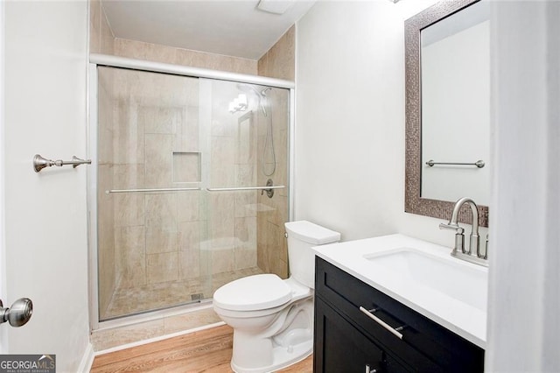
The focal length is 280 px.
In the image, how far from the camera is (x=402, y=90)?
52.8 inches

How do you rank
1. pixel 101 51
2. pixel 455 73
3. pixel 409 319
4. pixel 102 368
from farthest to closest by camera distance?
pixel 101 51, pixel 102 368, pixel 455 73, pixel 409 319

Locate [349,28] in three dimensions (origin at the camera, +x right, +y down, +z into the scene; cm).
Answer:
(42, -96, 168)

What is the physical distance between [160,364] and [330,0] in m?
2.55

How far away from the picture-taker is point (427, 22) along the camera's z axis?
4.00 ft

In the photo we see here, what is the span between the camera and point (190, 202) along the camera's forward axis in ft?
7.55

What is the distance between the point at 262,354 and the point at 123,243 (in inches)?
60.4

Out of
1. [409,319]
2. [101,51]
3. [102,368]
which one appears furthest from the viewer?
[101,51]

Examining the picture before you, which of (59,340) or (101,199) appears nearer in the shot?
(59,340)

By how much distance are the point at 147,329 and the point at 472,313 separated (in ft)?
6.48

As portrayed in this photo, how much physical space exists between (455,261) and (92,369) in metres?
2.02

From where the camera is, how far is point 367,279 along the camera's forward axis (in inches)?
35.3

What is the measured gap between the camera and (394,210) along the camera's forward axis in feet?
4.62

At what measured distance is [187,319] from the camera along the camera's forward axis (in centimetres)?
203

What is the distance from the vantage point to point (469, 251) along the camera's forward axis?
1.02 meters

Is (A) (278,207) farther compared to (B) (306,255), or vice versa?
(A) (278,207)

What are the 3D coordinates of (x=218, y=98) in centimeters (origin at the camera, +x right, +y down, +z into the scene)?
(-49, -70, 222)

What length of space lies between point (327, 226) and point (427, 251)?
841mm

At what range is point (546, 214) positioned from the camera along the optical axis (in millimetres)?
233

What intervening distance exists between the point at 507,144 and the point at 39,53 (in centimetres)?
137

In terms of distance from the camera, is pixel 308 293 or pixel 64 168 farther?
pixel 308 293

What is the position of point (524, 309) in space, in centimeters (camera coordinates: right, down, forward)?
(21, 11, 24)

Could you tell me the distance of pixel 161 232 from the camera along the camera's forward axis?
2459 millimetres
